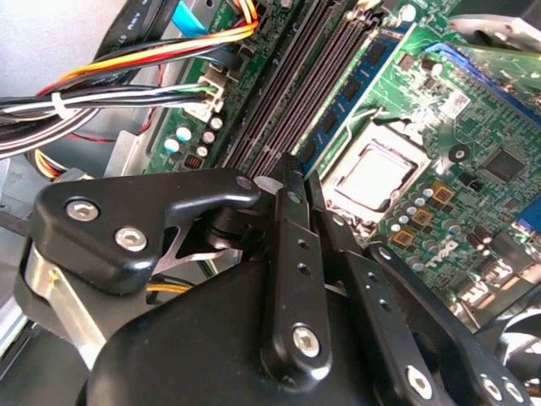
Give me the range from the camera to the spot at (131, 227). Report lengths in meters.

0.07 meters.

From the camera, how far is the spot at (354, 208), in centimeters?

21 centimeters.

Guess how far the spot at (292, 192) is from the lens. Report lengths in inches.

5 inches.

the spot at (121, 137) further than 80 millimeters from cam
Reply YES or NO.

YES.

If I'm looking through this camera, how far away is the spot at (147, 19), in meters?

0.11 meters.

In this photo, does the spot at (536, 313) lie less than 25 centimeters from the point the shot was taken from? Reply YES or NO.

YES.

